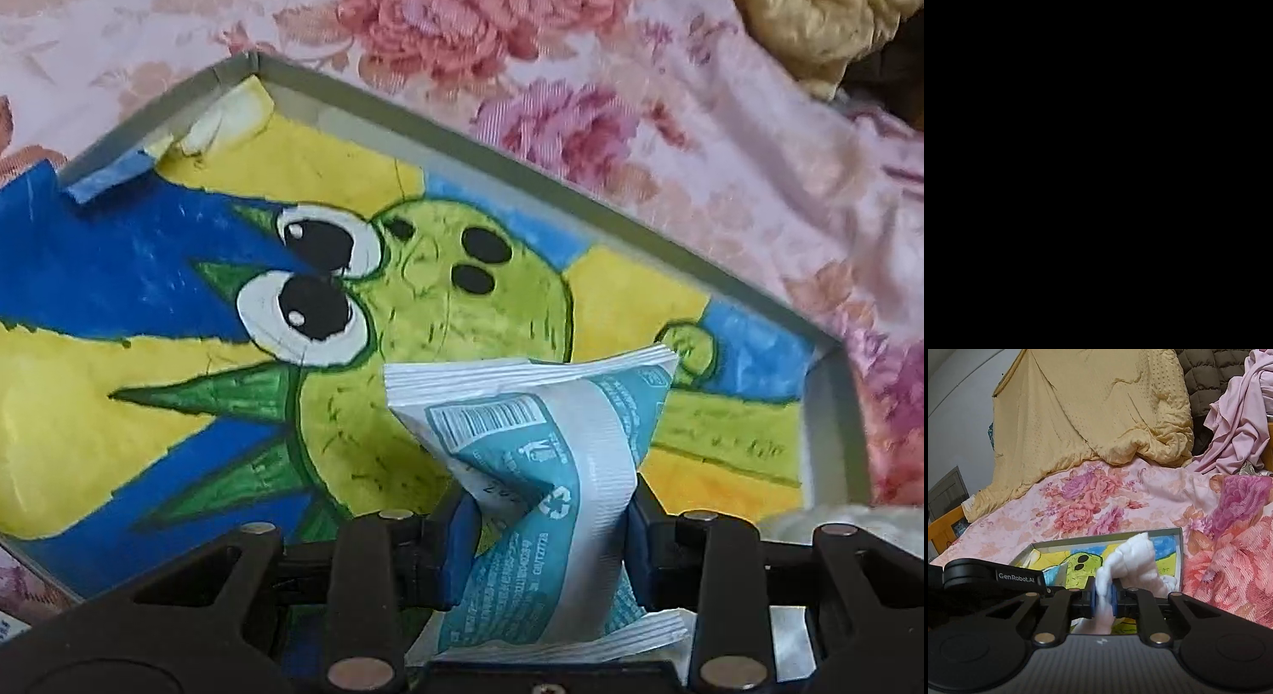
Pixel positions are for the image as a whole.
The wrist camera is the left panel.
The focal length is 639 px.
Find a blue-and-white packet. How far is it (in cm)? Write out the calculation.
Location: (542, 433)
Endpoints: (531, 362), (551, 647)
Size in pixels = √((551 - 531)² + (647 - 362)²) = 286 px
Real size ≈ 6.4 cm
Depth = focal length · real size / size in pixels = 639 · 6.4 / 286 = 14.3 cm
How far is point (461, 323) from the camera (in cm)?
26.3
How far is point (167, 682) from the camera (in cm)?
5.1
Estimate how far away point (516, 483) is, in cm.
12.9
